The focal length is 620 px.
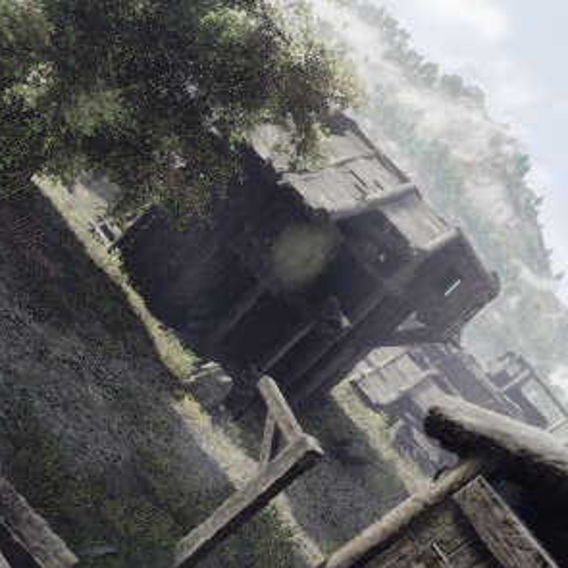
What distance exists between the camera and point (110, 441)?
12948 millimetres

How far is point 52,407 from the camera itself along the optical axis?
1216cm

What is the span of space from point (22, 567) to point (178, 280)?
48.7 ft

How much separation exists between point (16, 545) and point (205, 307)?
18.0 m

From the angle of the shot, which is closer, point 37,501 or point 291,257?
point 37,501

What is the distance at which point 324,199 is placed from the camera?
20.9 metres

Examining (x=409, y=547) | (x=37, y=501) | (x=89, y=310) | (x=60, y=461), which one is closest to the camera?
(x=409, y=547)

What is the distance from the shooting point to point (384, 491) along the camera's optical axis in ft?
85.9

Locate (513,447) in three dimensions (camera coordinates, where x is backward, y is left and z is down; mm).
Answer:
(-6666, -2484, 1801)

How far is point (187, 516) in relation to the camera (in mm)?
12797

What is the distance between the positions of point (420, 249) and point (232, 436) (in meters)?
9.14

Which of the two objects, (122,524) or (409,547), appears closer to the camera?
(409,547)

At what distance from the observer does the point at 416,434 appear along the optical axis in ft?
123

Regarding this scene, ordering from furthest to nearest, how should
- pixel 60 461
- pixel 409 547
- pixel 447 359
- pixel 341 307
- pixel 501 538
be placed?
pixel 447 359 > pixel 341 307 > pixel 60 461 > pixel 409 547 > pixel 501 538

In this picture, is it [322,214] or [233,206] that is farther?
[233,206]

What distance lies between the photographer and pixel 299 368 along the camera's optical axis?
2267cm

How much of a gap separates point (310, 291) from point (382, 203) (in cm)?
493

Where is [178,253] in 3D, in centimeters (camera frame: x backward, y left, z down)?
(-2183, 377, -101)

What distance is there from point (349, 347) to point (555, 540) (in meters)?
16.7

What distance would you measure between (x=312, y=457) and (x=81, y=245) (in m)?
14.8

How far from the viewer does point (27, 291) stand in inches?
599

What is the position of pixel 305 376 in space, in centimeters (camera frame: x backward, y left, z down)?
(-2491, -84, 384)

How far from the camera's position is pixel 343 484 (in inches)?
940
